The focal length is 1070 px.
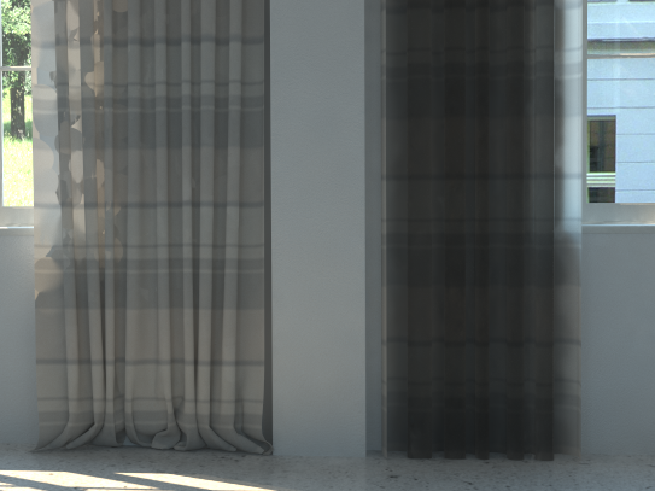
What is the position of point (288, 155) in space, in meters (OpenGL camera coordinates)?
(-0.16, 0.36, -4.27)

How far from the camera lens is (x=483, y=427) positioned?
14.1 feet

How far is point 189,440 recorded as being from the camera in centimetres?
433

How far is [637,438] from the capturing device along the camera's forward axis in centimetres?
443

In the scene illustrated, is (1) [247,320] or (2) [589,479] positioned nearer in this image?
(2) [589,479]

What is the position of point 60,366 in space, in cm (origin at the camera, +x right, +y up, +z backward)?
(-110, -50, -435)

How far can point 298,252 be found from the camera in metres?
4.29

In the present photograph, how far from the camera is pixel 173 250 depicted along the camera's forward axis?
4.36 meters

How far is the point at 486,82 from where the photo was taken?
4.24 metres

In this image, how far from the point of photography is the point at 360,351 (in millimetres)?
4305

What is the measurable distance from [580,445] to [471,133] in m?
1.30

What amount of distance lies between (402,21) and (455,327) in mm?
1244

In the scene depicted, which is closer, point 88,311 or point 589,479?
point 589,479

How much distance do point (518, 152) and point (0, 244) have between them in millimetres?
2160

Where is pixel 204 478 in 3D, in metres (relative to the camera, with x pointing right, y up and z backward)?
(-0.46, -0.87, -3.97)

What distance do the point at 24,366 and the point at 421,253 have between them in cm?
173

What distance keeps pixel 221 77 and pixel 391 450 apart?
1674mm

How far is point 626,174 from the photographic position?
4478mm

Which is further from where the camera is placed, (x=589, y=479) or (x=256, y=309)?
(x=256, y=309)

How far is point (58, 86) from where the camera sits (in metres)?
4.28

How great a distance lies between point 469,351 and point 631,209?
88cm
